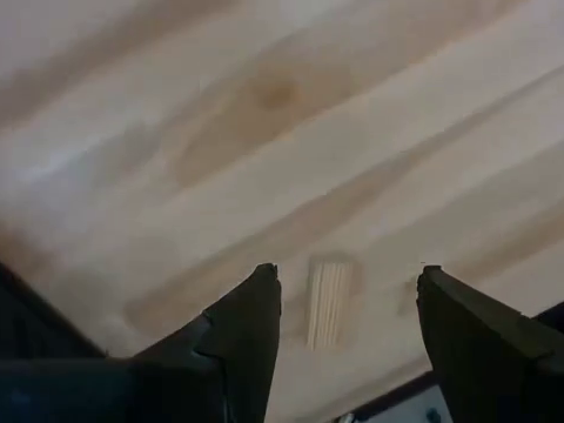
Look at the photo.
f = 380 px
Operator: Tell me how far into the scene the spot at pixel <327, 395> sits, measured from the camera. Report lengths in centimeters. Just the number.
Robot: 31.1
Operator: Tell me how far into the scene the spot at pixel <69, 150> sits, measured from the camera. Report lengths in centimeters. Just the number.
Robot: 21.0
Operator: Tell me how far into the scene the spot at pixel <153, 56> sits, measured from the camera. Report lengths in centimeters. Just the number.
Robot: 19.5
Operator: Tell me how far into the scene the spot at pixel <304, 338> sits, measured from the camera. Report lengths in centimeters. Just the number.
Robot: 28.2
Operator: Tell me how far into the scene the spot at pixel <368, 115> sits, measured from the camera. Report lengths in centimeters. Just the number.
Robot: 21.6
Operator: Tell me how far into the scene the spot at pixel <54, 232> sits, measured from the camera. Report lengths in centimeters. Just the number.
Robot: 22.9
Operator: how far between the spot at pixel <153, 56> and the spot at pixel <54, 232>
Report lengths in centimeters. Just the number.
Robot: 11.5
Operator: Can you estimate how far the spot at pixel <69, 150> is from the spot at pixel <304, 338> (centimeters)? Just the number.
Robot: 19.4
